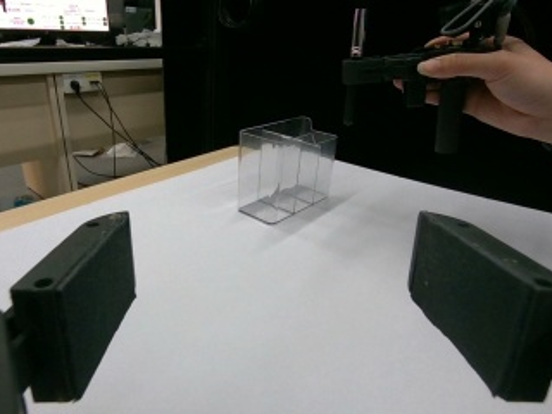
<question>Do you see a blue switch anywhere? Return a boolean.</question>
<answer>false</answer>
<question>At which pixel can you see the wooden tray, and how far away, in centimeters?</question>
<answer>not in the image</answer>
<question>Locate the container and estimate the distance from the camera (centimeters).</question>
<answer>(288, 169), 43.1 cm</answer>
